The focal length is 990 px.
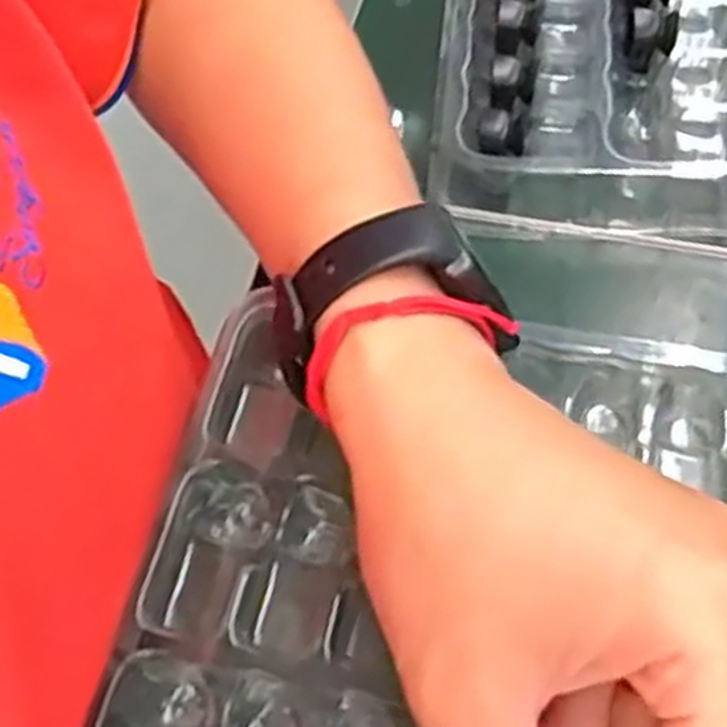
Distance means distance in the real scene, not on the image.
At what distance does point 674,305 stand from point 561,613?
16.1cm

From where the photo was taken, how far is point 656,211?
330 mm

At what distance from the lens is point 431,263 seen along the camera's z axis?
23.4 centimetres

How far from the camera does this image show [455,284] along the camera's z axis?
0.23m

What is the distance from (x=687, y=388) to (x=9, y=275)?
19.3 centimetres

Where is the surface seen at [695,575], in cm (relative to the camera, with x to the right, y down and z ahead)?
(6.3, 4.0, 18.8)

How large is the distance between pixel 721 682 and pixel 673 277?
0.17 m

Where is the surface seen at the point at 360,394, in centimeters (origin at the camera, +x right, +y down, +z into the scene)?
(0.0, 0.6, 21.7)

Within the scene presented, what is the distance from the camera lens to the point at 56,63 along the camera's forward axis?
0.25 meters

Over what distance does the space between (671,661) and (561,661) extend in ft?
0.07

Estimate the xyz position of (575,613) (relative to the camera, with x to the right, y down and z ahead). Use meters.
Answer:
(0.041, 0.047, 0.191)

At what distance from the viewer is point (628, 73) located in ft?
1.10

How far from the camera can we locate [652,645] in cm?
18.7

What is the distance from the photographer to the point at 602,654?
192 mm

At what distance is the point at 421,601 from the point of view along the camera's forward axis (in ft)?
0.66

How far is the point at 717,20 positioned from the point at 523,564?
0.24 metres

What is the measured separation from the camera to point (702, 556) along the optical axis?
0.622 feet
